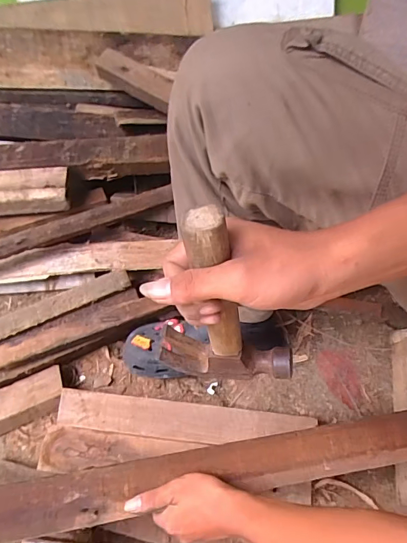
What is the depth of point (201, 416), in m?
0.598
